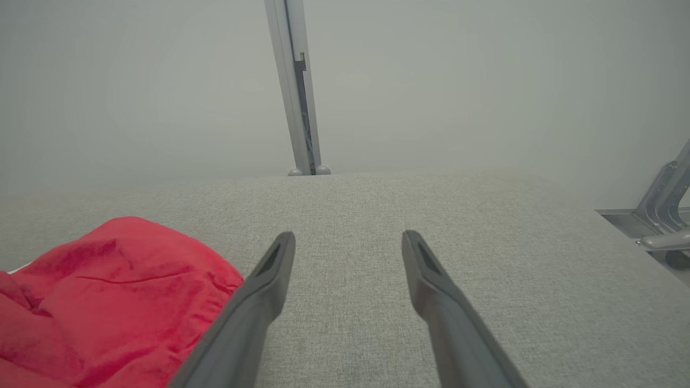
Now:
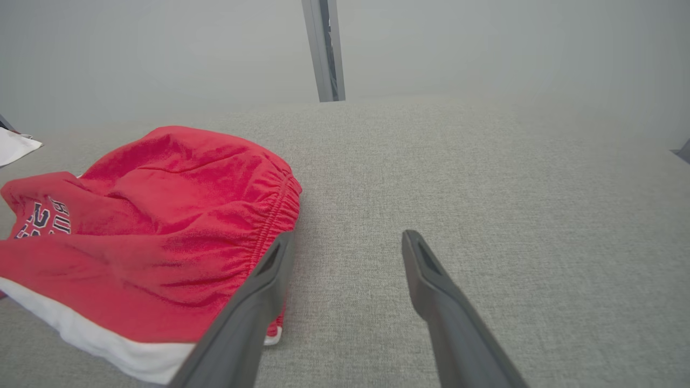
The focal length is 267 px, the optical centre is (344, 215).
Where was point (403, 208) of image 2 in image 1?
[362, 317]
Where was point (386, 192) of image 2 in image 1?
[346, 295]
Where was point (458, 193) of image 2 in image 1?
hidden
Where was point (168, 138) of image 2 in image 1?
[114, 243]
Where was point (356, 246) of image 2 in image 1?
[310, 370]
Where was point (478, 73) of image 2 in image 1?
[443, 144]
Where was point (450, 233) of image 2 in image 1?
[410, 350]
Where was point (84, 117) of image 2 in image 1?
[52, 174]
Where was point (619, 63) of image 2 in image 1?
[570, 136]
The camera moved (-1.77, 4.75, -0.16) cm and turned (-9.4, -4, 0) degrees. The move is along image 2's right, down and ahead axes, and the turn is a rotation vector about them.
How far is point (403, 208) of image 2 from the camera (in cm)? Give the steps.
In image 1: (362, 317)
Lens distortion: small
Without the rotation = (362, 317) rotated by (9.4, 4, 0) degrees = (380, 270)
Parallax in y = 270 − 208 = 62 px
Pixels from centre = 270 − 215 = 55 px
Depth = (focal length × move down − pixels from centre × move ahead) ÷ parallax = (267 × 4.75 − 55 × (-0.16)) ÷ 62 = (1268.25 − (-8.8)) ÷ 62 = 1277.05 ÷ 62 = 20.6 cm
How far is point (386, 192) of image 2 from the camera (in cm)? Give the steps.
In image 1: (346, 295)
Lens distortion: small
Without the rotation = (346, 295) rotated by (9.4, 4, 0) degrees = (364, 249)
Parallax in y = 249 − 192 = 57 px
Pixels from centre = 249 − 215 = 34 px
Depth = (focal length × move down − pixels from centre × move ahead) ÷ parallax = (267 × 4.75 − 34 × (-0.16)) ÷ 57 = (1268.25 − (-5.44)) ÷ 57 = 1273.69 ÷ 57 = 22.3 cm
